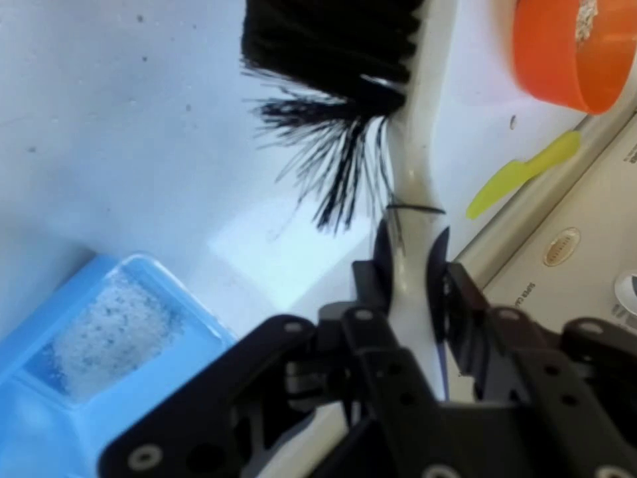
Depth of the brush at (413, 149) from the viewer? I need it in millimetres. 163 mm
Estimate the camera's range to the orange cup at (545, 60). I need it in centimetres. 32.2 cm
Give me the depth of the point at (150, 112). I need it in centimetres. 19.5 cm
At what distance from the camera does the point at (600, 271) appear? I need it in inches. 14.8 in
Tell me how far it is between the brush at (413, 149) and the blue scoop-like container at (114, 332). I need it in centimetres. 14.3 cm
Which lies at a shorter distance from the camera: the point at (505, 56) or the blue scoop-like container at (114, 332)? The blue scoop-like container at (114, 332)
